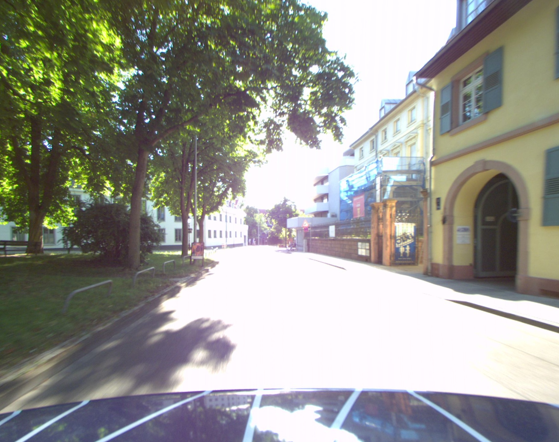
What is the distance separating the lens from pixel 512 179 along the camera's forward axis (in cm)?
865

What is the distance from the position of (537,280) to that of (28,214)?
25270 millimetres

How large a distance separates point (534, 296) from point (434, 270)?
3.81 meters

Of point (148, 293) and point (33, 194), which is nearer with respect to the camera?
point (148, 293)

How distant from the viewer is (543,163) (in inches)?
310

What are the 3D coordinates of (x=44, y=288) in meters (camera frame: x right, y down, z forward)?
(-6.34, 1.83, 7.29)

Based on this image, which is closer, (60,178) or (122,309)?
(122,309)

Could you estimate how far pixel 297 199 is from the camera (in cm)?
5408

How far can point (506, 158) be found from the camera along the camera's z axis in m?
8.92

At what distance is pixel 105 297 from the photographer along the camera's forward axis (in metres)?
6.90

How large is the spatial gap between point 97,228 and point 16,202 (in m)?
12.7

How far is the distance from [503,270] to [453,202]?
323 centimetres

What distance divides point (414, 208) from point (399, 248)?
23.2ft

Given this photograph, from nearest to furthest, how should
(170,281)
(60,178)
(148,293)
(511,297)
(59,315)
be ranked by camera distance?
(59,315), (148,293), (511,297), (170,281), (60,178)

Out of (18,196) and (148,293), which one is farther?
(18,196)

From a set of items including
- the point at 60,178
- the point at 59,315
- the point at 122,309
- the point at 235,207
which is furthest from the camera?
the point at 235,207

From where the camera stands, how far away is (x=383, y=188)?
21.4m

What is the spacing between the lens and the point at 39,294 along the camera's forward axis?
6745mm

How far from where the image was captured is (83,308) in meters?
5.90

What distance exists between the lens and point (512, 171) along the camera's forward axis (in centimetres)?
868

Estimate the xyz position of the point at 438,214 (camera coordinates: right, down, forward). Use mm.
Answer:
(6000, -200, 11564)

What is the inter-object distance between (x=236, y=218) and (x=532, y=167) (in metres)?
54.6

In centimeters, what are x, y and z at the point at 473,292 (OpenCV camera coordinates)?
(587, 222, 917)
